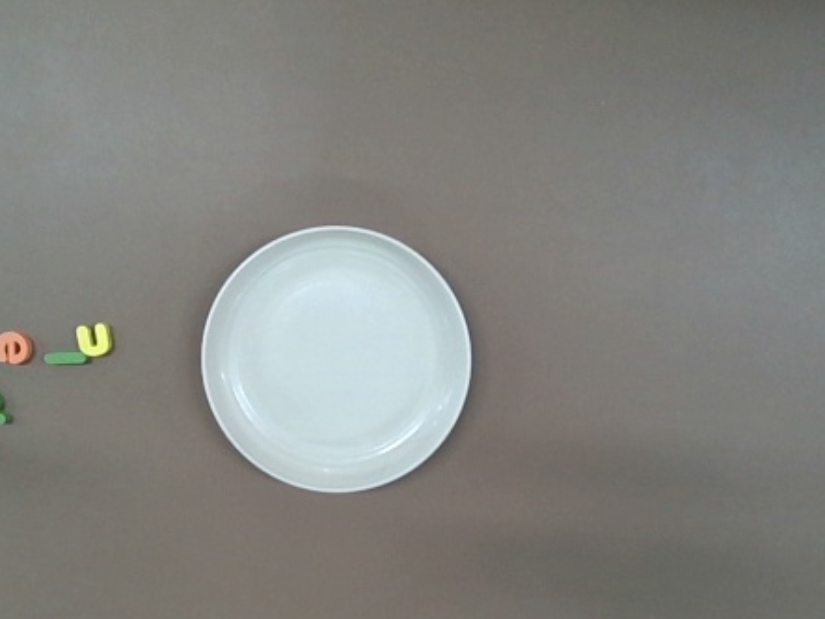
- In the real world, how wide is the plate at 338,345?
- 19.9 cm
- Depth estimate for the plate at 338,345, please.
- 55.3 cm
